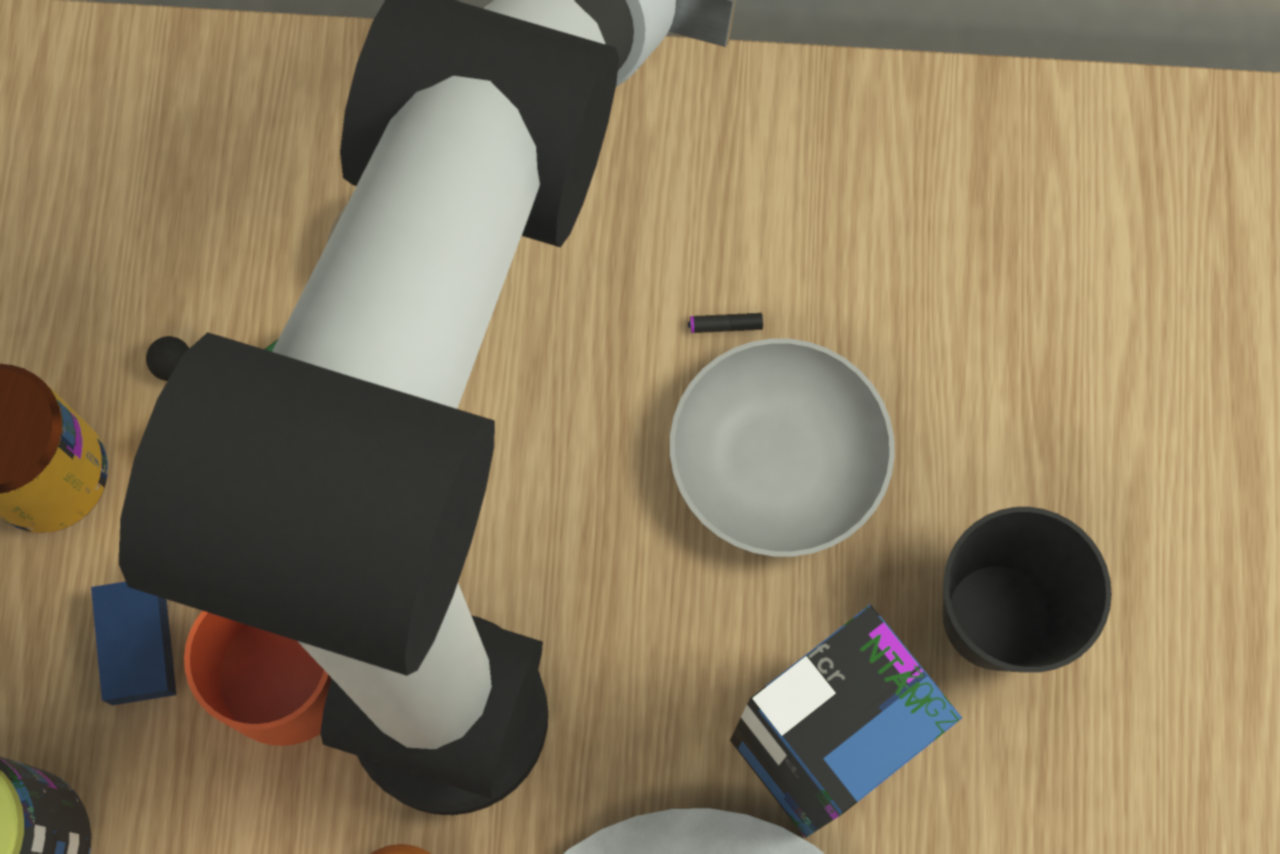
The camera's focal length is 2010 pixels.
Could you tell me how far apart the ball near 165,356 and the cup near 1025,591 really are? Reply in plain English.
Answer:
approx 525 millimeters
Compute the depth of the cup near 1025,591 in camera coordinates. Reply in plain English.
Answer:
About 1180 millimeters.
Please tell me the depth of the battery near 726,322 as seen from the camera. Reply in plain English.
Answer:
Roughly 1214 millimeters.
